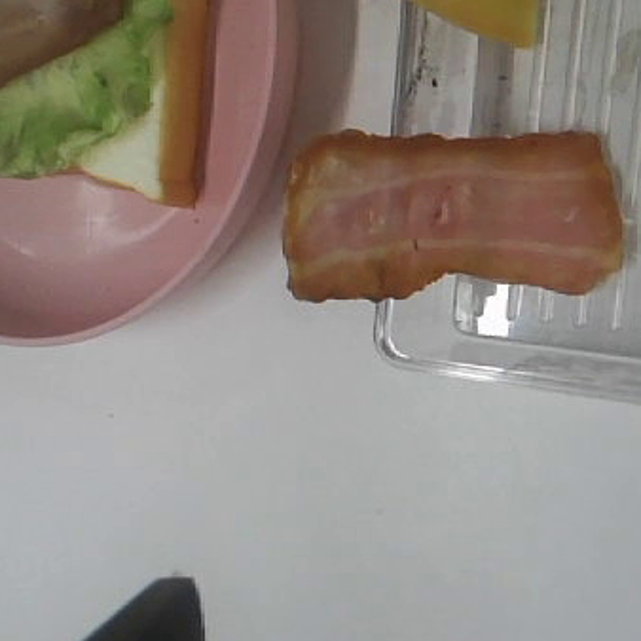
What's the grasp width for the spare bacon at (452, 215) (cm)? ~4 cm
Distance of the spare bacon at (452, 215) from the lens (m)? ~0.29 m
